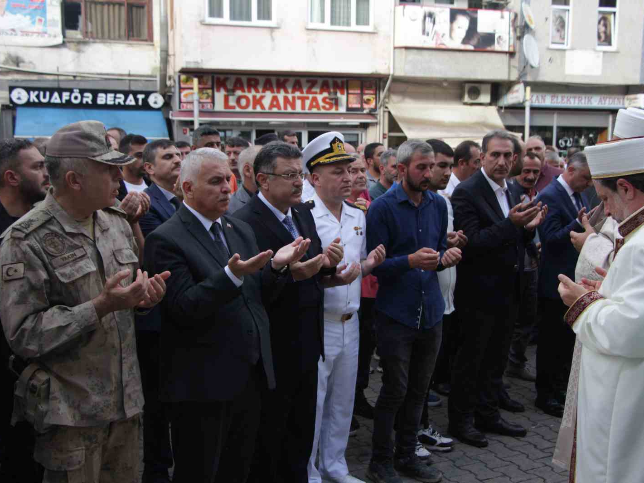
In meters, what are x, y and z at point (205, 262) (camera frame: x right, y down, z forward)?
(-0.59, 0.10, 3.22)

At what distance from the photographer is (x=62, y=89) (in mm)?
15167

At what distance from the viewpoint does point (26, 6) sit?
48.7ft

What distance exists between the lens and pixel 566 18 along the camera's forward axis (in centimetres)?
1816

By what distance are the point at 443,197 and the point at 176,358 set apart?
2.49m

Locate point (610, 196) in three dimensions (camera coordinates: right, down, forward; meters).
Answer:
(1.40, -0.22, 3.07)

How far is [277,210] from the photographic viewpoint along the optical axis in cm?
393

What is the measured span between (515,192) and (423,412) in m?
2.15

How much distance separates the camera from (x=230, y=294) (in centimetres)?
300

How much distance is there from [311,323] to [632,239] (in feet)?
6.06

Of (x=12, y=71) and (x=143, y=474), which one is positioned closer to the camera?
(x=143, y=474)

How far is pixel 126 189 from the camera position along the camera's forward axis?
5335 mm

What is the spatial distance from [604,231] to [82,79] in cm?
1399

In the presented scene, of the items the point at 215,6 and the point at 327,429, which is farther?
the point at 215,6

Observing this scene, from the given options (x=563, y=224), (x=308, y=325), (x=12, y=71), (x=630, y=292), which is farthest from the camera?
(x=12, y=71)

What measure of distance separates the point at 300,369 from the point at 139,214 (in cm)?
134

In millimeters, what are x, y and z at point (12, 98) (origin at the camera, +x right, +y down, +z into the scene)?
(-7132, -3301, 14781)

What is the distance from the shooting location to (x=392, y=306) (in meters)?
4.31

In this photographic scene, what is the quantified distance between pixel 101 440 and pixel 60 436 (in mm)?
183

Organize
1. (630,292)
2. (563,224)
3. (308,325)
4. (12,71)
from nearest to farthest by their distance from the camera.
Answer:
(630,292), (308,325), (563,224), (12,71)

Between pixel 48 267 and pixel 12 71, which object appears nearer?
pixel 48 267

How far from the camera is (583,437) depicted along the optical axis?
2964 millimetres

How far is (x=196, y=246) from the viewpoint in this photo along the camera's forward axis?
128 inches
